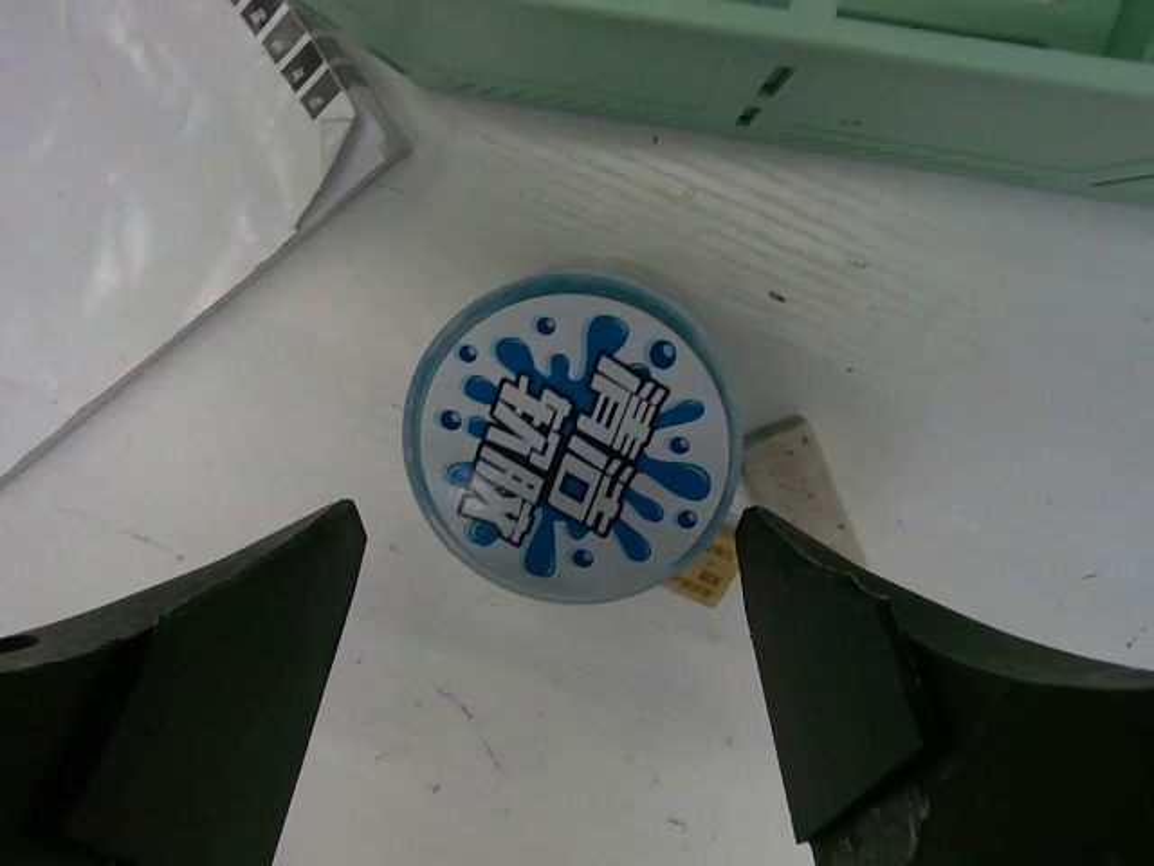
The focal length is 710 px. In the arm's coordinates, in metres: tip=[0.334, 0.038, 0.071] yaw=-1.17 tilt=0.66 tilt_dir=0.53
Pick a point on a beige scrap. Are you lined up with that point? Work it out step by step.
Beige scrap: pixel (803, 488)
Spot straight below the gripper: (547, 521)
Offset right in the image ≈ 0.063 m
Offset up in the image ≈ -0.004 m
Image right, in the arm's axes = (cos(yaw), sin(yaw)) = (cos(-1.17), sin(-1.17)) = (0.390, -0.921)
Image up, in the arm's axes = (-sin(yaw), cos(yaw)) = (0.921, 0.390)
Move = offset right × image right + offset up × image up = 0.063 × (0.390, -0.921) + (-0.004) × (0.921, 0.390) = (0.021, -0.060) m
New position = tip + move = (0.334, 0.038) + (0.021, -0.060) = (0.355, -0.022) m
Distance to move = √(0.021² + (-0.060)²) = 0.064 m
Lined up (within 0.02 m)? 0.064 ≥ 0.02, so no
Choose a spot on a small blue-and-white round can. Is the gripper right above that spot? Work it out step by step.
Small blue-and-white round can: pixel (570, 433)
Spot straight below the gripper: (547, 521)
Offset right in the image ≈ 0.006 m
Offset up in the image ≈ 0.022 m
Image right, in the arm's axes = (cos(yaw), sin(yaw)) = (cos(-1.17), sin(-1.17)) = (0.390, -0.921)
Image up, in the arm's axes = (-sin(yaw), cos(yaw)) = (0.921, 0.390)
Move = offset right × image right + offset up × image up = 0.006 × (0.390, -0.921) + 0.022 × (0.921, 0.390) = (0.023, 0.003) m
New position = tip + move = (0.334, 0.038) + (0.023, 0.003) = (0.357, 0.041) m
Distance to move = √(0.023² + 0.003²) = 0.023 m
Lined up (within 0.02 m)? 0.023 ≥ 0.02, so no
